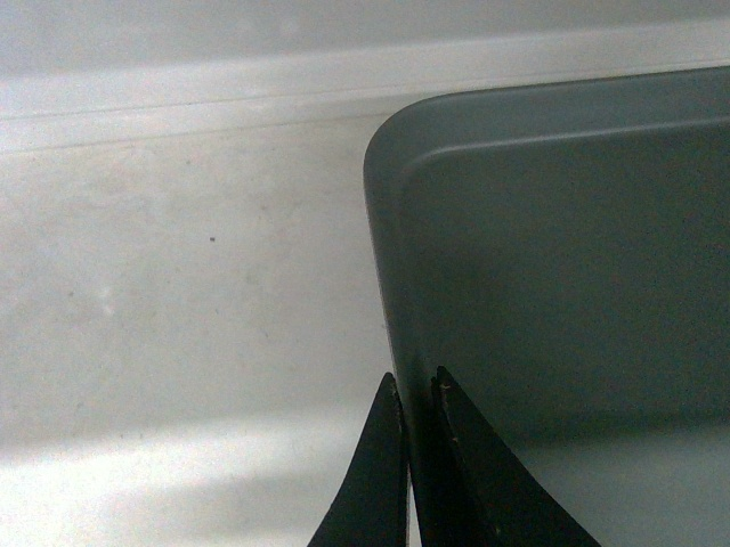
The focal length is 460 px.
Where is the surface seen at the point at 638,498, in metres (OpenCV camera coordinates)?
(0.056, 0.046, 0.094)

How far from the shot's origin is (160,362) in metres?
0.215

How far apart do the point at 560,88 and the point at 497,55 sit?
0.590 feet

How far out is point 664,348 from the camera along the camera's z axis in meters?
0.108

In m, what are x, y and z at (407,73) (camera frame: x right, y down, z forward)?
(0.025, -0.138, 0.306)

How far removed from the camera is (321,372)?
20.9cm

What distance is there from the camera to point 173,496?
0.179m

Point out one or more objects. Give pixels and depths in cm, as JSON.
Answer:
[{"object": "shelf", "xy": [172, 286], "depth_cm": 24.2}, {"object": "tray", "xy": [570, 252], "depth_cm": 12.4}]

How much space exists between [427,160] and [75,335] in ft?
0.631

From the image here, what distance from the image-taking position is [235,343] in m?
0.219

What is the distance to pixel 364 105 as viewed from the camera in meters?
0.318

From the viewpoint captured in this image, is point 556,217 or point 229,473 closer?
point 556,217

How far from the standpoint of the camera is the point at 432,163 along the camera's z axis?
14.6 cm

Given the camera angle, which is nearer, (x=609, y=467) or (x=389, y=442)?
(x=389, y=442)

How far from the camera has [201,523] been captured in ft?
0.568

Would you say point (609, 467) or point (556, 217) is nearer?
point (609, 467)

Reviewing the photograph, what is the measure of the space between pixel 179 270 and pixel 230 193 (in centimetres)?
6.3

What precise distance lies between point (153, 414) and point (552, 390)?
17.0cm
